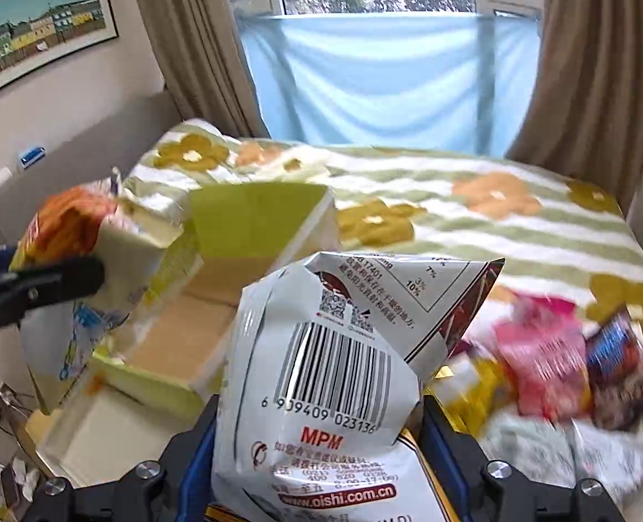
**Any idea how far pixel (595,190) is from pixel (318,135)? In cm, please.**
approx 119.6 cm

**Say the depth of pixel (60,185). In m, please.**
Maybe 0.971 m.

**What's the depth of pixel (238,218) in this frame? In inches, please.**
Around 19.7 in.

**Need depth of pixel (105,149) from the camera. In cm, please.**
114.3 cm or so.

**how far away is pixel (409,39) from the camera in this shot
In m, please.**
About 1.141 m from the camera.

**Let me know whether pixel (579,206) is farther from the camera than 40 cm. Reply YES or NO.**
YES

